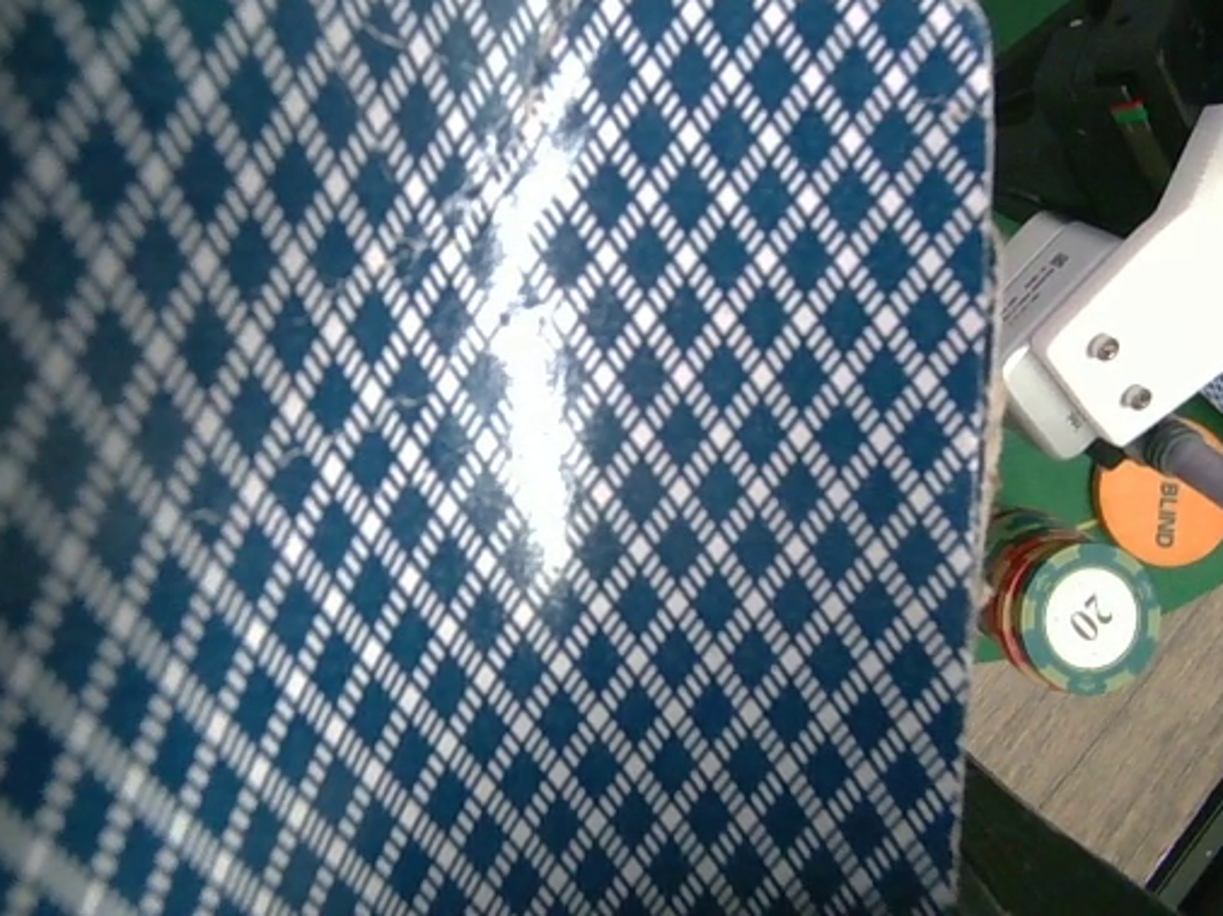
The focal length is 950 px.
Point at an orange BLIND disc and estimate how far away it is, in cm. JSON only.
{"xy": [1163, 506], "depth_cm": 30.2}
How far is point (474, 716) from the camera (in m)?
0.052
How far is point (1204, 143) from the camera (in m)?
0.196
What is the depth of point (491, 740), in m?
0.052
